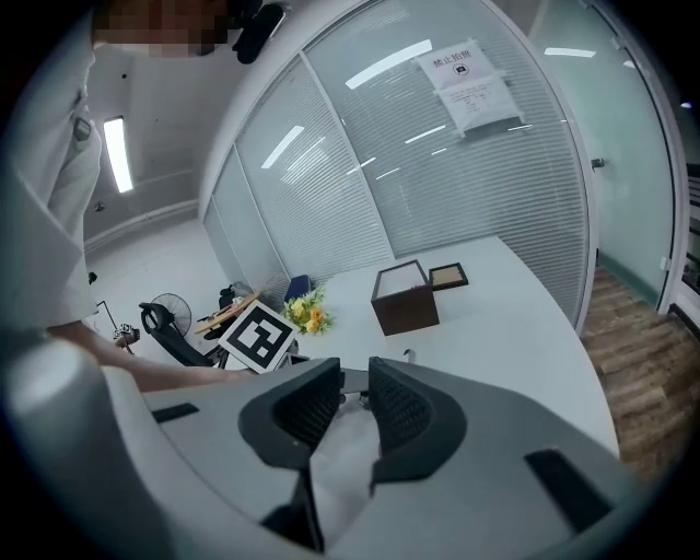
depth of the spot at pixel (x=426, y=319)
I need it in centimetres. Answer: 32.7cm
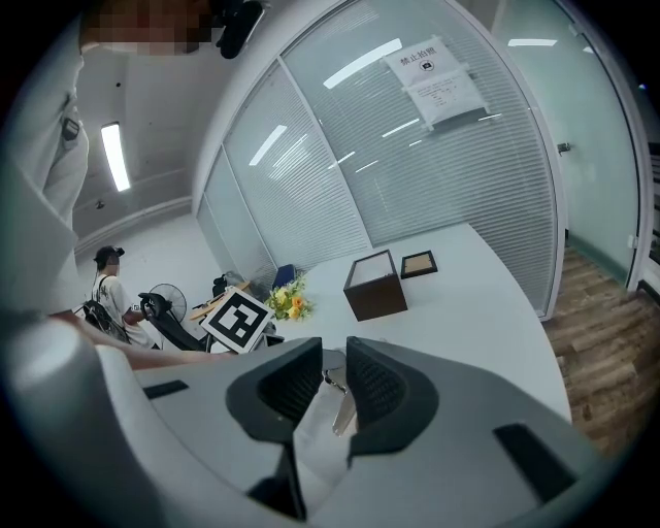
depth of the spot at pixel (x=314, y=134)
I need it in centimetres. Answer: 81.5cm
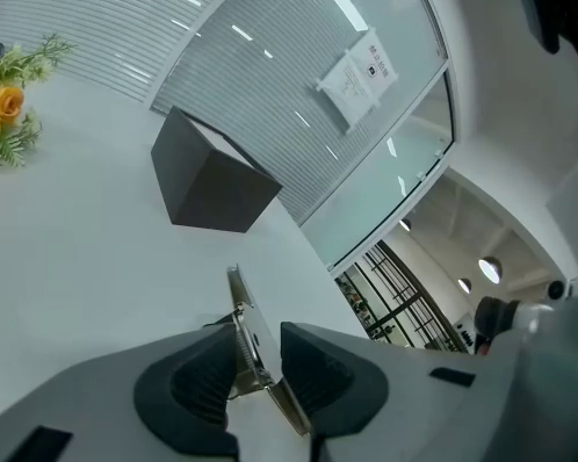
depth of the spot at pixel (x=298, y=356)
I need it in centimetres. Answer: 7.4cm
